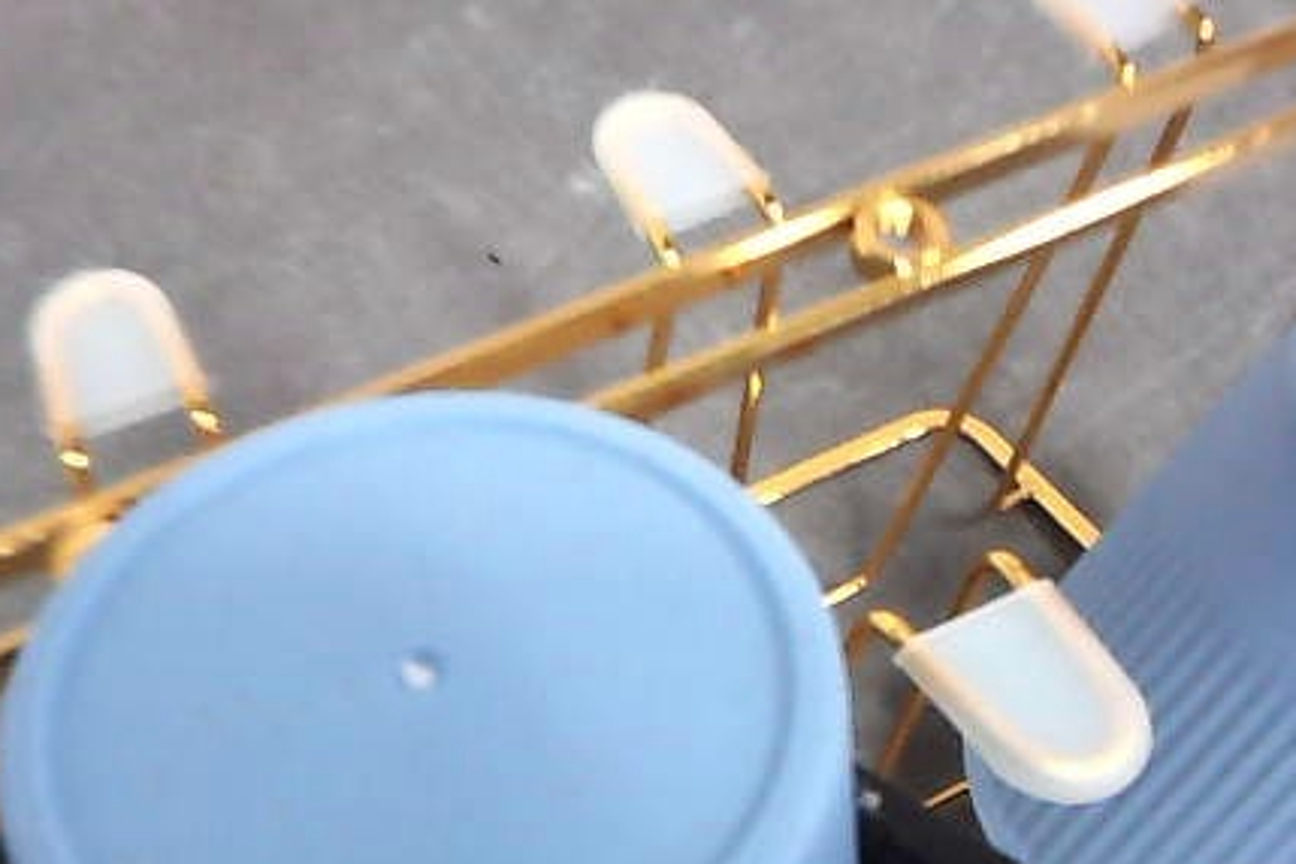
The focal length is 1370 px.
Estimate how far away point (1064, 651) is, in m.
0.154
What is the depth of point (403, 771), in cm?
8.5
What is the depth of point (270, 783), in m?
0.085
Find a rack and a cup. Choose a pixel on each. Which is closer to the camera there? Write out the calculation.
Rack: at (484, 351), depth ≈ 14.8 cm
Cup: at (421, 711), depth ≈ 8.8 cm
Compare the depths: 8.8 < 14.8
Closer to the camera: cup
